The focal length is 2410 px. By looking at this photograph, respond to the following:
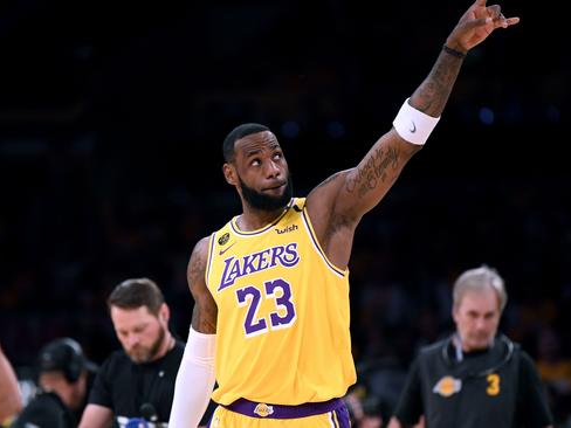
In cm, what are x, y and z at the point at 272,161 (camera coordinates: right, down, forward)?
(-5, -21, 956)

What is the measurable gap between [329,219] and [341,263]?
0.18 m

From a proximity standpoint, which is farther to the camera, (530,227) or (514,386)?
(530,227)

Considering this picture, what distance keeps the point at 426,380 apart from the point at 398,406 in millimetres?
300

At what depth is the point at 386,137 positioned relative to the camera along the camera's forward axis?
30.0 ft

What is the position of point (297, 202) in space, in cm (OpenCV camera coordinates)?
(5, -4, 970)

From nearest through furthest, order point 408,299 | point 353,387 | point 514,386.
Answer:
point 514,386, point 353,387, point 408,299

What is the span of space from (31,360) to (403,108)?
16.6m

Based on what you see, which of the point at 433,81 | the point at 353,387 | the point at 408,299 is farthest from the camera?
the point at 408,299

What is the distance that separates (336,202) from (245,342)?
2.13 ft

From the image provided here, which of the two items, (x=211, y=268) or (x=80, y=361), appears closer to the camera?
(x=211, y=268)

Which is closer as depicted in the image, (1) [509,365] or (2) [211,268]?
(2) [211,268]

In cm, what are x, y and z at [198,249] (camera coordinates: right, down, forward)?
(-37, 15, 1015)

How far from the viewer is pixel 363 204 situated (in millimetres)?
9245

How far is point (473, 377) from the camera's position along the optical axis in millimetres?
12414

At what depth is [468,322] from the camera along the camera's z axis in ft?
40.4

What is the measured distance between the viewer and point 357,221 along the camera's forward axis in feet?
31.1

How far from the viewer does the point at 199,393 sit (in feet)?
33.5

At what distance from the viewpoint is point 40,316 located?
26.7m

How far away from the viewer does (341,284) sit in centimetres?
936

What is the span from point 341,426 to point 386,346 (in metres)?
12.5

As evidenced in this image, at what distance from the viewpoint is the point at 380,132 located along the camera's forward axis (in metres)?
24.3

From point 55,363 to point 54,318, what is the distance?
41.0 ft
